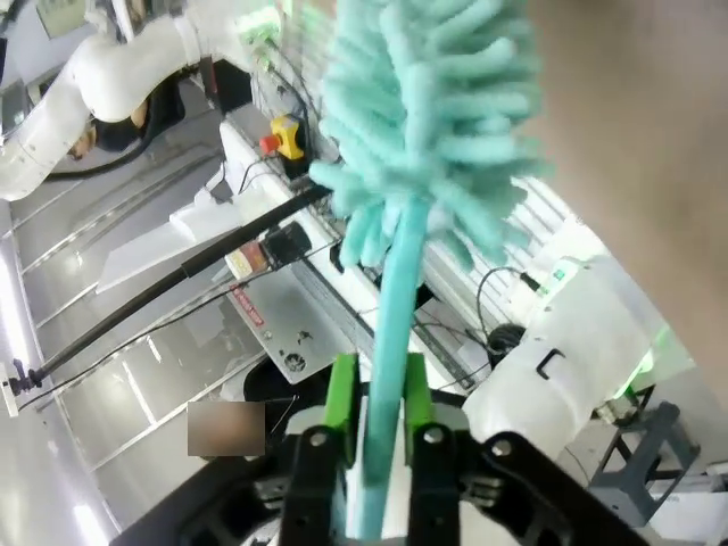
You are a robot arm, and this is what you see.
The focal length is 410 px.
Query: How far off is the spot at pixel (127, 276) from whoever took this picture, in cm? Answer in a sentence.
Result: From the lens, the spot at pixel (127, 276) is about 76.6 centimeters away.
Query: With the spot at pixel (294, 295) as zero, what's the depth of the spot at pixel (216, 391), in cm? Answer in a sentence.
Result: The spot at pixel (216, 391) sits deeper in the scene than the spot at pixel (294, 295), by 162.0 centimeters.
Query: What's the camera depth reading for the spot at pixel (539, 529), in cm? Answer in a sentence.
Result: The spot at pixel (539, 529) has a depth from the camera of 7.7 centimeters.
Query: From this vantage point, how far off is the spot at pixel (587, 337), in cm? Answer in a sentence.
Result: The spot at pixel (587, 337) lies at roughly 36.3 centimeters from the camera.
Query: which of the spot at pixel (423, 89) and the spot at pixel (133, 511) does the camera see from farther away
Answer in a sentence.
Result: Given the spot at pixel (423, 89) and the spot at pixel (133, 511), the farther one from the lens is the spot at pixel (133, 511).
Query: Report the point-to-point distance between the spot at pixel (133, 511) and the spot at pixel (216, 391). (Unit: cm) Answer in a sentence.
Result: distance from the spot at pixel (133, 511) to the spot at pixel (216, 391) is roughly 107.1 centimeters
